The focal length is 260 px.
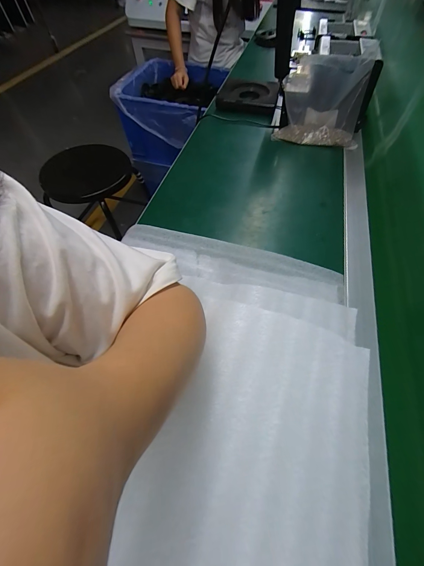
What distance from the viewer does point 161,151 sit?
112.7cm

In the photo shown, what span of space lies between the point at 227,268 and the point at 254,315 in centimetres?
9.2

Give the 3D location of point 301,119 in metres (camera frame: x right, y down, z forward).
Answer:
(0.206, -0.371, 0.545)

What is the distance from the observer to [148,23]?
4.976 ft

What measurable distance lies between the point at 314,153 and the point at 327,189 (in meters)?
0.12

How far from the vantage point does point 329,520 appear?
0.24 metres

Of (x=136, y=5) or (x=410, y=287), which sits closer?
(x=410, y=287)

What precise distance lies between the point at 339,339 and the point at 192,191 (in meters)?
0.36

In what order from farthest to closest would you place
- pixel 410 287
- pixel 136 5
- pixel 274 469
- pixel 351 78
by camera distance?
pixel 136 5, pixel 410 287, pixel 351 78, pixel 274 469

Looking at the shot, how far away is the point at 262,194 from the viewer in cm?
47.2

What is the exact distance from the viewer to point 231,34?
1114mm

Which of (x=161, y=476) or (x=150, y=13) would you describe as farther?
(x=150, y=13)

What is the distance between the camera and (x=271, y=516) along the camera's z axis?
248 millimetres

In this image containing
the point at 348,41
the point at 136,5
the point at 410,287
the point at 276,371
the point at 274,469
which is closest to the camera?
the point at 274,469

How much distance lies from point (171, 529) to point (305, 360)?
0.20 m

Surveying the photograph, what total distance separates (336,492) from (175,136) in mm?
1148

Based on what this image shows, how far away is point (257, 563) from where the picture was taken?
0.23 meters

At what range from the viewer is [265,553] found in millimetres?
237

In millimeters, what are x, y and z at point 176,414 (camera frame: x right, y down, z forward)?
(-33, 132, 287)

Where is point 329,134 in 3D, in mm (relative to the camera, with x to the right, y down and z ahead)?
(264, -330, 532)

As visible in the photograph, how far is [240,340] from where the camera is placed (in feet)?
1.04

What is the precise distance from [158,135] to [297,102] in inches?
27.54

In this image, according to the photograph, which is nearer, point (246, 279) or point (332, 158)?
point (246, 279)
